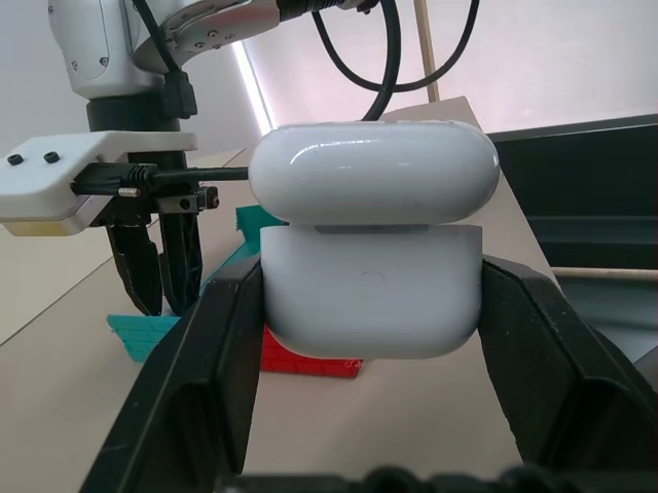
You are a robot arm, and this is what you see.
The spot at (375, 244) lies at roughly 86 millimetres from the camera.
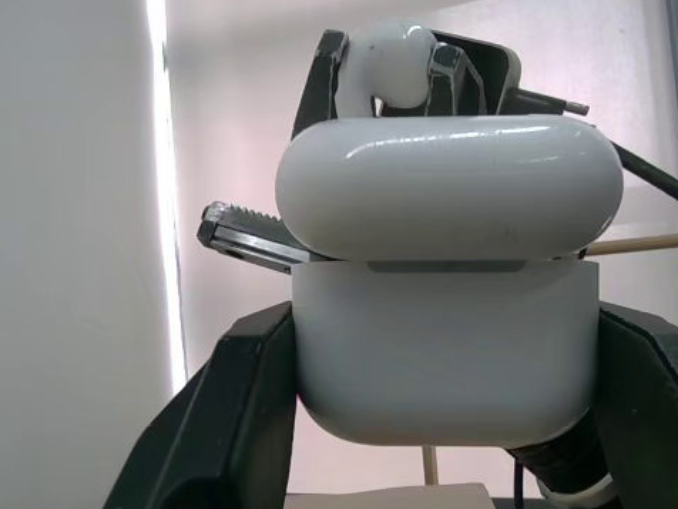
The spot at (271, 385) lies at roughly 78 millimetres from the camera.
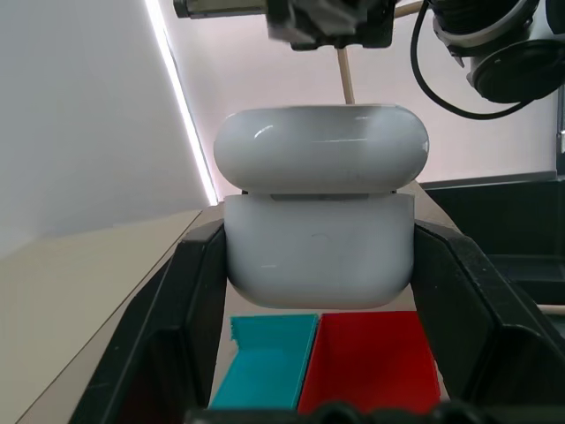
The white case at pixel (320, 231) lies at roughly 87 millimetres from the camera.
